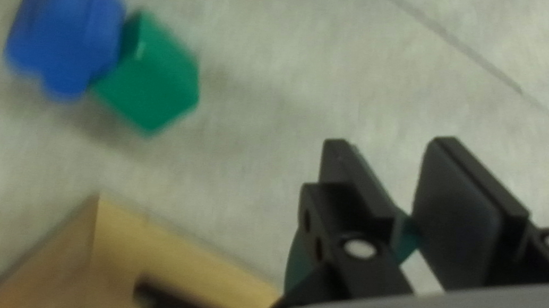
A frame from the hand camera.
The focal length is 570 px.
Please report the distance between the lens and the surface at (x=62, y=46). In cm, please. approx. 21.4 cm
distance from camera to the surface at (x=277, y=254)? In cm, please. approx. 39.5 cm
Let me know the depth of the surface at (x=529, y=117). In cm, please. approx. 32.2 cm
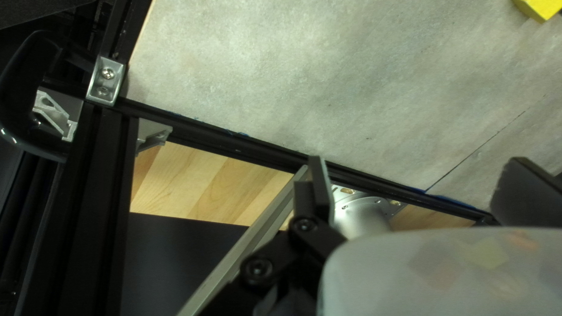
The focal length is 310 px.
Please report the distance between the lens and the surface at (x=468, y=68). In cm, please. approx. 34.8 cm
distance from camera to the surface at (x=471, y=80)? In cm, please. approx. 36.4 cm
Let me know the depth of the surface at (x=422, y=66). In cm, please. approx. 32.8 cm
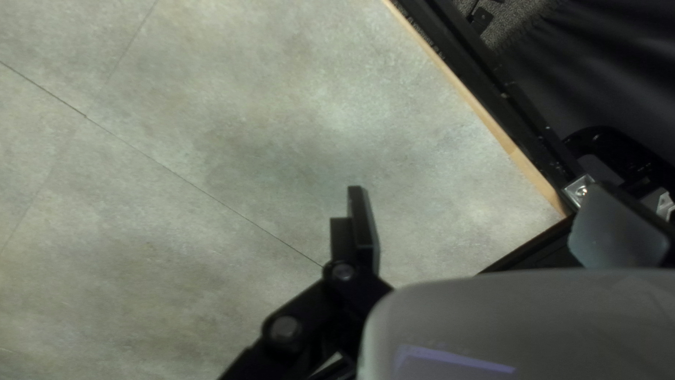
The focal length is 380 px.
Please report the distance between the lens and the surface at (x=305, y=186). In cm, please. approx. 26.4 cm
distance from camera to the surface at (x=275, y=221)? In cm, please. approx. 28.1 cm
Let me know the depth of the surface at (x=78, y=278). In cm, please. approx. 31.1 cm
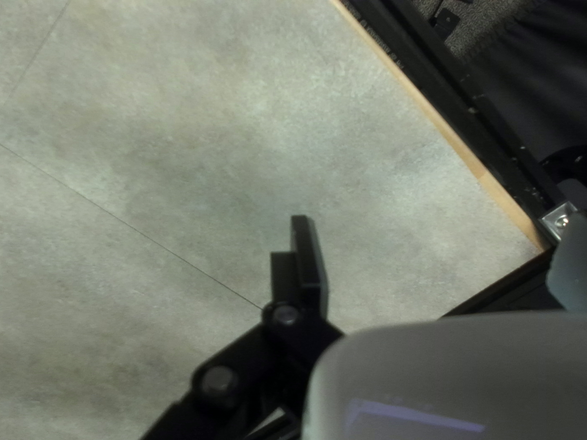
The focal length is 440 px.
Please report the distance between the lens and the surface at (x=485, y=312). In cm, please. approx. 30.3 cm
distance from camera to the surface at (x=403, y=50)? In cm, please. approx. 21.8 cm
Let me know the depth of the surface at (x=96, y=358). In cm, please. approx. 33.1 cm
